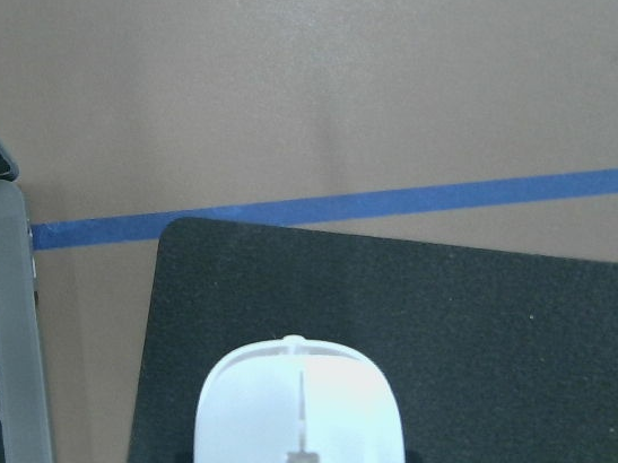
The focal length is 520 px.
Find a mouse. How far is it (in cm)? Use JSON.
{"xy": [294, 400], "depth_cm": 13.9}
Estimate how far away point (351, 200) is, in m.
0.21
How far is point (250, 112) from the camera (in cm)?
21.2
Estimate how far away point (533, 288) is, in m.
0.20
